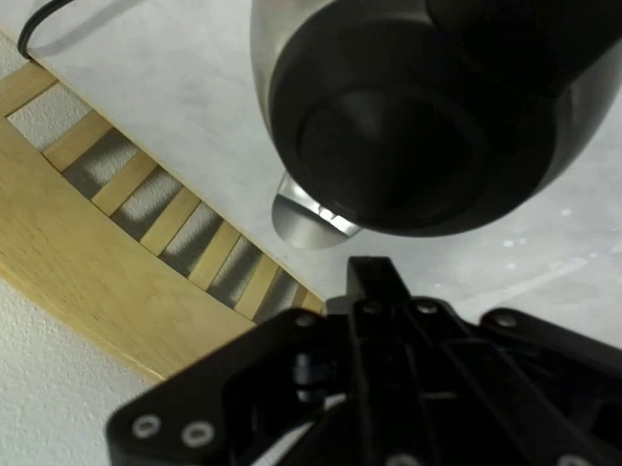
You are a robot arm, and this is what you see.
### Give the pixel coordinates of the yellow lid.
Yellow lid not visible.

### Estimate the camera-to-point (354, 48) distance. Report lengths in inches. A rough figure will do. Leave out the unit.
5

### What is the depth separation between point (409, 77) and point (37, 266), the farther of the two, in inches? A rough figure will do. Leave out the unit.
12

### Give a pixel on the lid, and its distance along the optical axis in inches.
(391, 155), 5 inches

